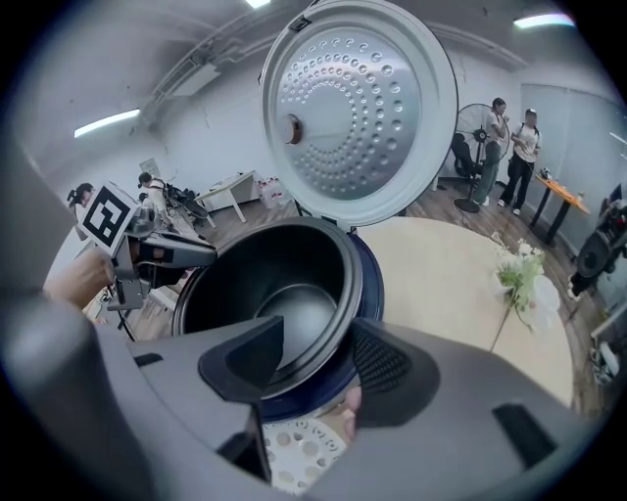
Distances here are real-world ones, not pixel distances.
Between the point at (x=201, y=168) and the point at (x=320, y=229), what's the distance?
roughly 420.9 centimeters
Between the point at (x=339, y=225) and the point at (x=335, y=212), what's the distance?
roughly 1.9 centimeters
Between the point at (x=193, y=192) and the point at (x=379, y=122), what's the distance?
roughly 467.7 centimeters
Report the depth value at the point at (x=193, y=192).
About 304.7 centimeters from the camera.
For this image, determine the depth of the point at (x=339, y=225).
19.4 centimeters.
